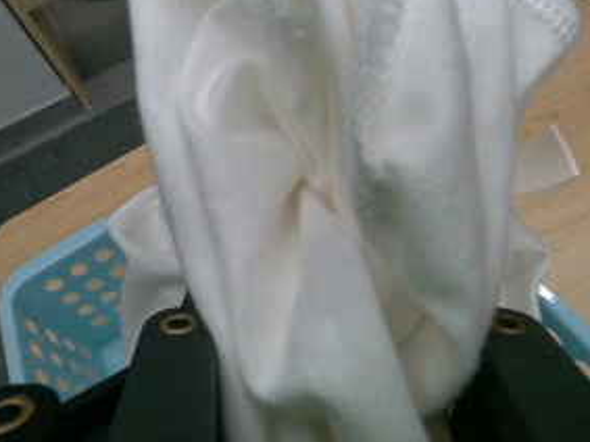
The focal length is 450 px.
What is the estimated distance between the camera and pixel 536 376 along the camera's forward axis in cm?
6.3

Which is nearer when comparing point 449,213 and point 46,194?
point 449,213

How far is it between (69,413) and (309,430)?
0.116 ft

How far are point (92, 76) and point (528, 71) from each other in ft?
5.44

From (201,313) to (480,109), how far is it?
0.05 metres

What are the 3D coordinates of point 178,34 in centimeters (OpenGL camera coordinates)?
(-2.0, 3.2, -7.7)

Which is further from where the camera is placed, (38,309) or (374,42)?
(38,309)

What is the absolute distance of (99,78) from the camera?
4.862ft

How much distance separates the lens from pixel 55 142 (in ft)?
4.37

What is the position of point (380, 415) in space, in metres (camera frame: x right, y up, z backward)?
(0.011, -0.026, -0.061)

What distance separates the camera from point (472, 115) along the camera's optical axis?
62 mm

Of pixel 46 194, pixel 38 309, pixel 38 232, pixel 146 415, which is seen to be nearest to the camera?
pixel 146 415

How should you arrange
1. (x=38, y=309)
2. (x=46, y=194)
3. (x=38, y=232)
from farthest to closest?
(x=46, y=194), (x=38, y=232), (x=38, y=309)

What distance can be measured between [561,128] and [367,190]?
318mm

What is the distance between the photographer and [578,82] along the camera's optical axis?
0.34 meters

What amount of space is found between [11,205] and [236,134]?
138.2 centimetres

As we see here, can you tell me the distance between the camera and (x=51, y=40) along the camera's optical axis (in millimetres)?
1308

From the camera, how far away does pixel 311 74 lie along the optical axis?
0.07 meters

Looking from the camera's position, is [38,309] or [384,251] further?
[38,309]

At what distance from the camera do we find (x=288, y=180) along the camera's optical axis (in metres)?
0.07

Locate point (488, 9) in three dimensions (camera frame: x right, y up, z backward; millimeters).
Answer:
(28, 30, -66)

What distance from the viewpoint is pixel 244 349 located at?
68mm
